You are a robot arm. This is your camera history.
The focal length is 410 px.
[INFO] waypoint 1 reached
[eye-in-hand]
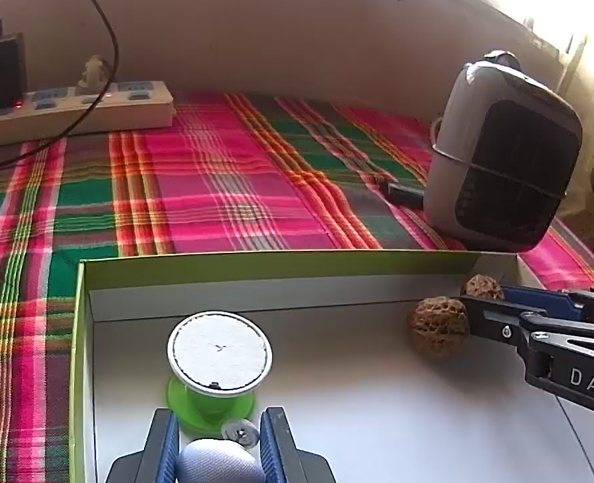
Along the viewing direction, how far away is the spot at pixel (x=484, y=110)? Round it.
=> 0.24 m.
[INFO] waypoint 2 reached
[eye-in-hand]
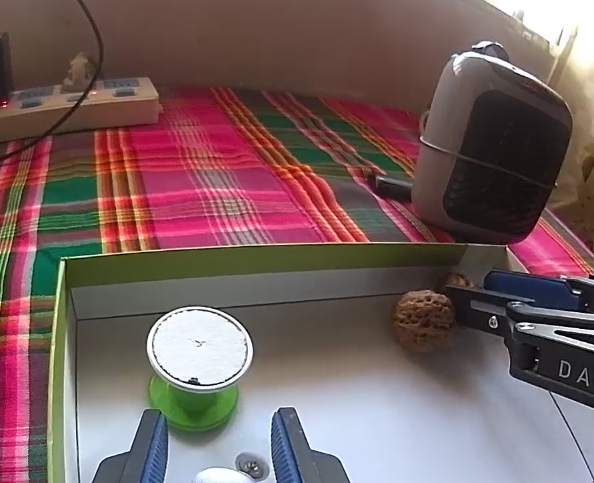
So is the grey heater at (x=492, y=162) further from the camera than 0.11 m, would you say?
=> Yes.
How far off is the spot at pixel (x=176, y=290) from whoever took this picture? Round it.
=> 0.16 m.
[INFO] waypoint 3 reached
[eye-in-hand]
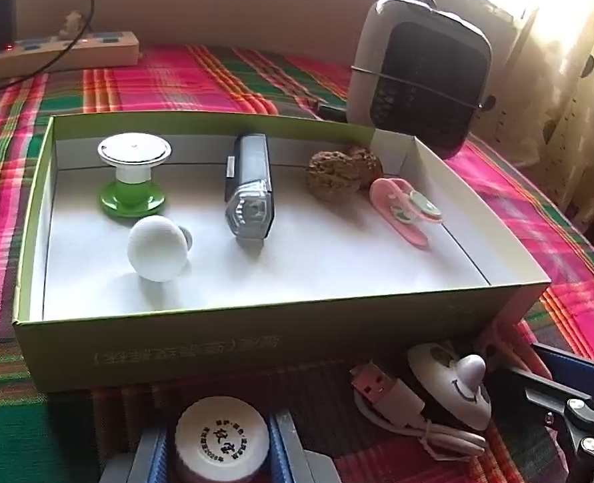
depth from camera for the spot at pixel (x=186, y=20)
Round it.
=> 0.48 m.
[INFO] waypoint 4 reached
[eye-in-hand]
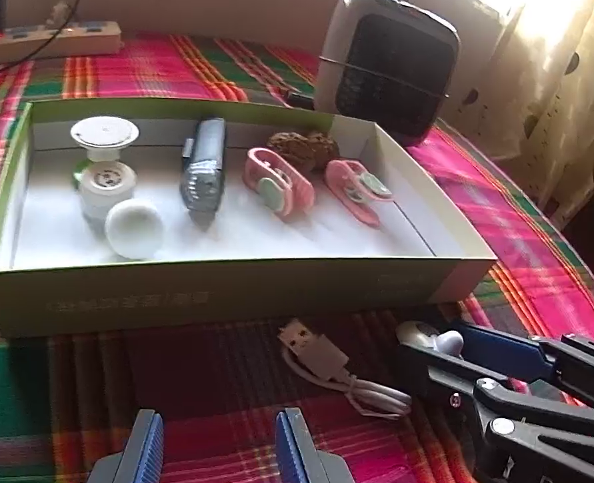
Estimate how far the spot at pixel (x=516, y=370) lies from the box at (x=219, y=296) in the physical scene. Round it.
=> 0.14 m.
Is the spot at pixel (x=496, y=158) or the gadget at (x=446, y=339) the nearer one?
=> The gadget at (x=446, y=339).
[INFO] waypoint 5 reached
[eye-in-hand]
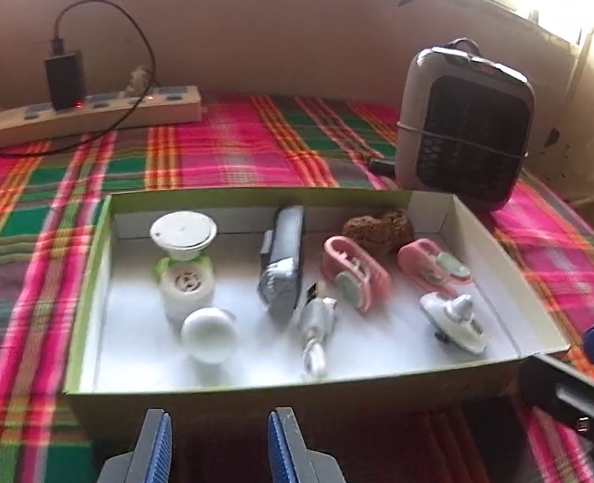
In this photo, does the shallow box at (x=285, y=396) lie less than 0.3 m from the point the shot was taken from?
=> Yes.
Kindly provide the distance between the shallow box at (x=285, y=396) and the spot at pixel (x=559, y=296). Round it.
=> 0.26 m.
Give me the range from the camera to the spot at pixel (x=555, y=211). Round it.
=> 0.42 m.
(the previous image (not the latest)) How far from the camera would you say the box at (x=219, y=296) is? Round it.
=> 0.15 m.
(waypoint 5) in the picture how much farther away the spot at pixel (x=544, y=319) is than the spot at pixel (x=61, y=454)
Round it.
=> 0.07 m.
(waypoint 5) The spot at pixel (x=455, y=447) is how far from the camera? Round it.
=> 0.17 m.
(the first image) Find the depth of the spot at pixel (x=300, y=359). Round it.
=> 0.17 m.
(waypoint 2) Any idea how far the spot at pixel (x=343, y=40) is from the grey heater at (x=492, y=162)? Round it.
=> 0.31 m.
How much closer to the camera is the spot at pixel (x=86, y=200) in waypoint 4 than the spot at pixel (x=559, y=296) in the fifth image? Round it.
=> 0.11 m.
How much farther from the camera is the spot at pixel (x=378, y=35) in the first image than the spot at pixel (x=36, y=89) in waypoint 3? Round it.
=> 0.19 m.
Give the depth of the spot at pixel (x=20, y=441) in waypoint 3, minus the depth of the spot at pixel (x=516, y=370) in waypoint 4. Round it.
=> -0.07 m.
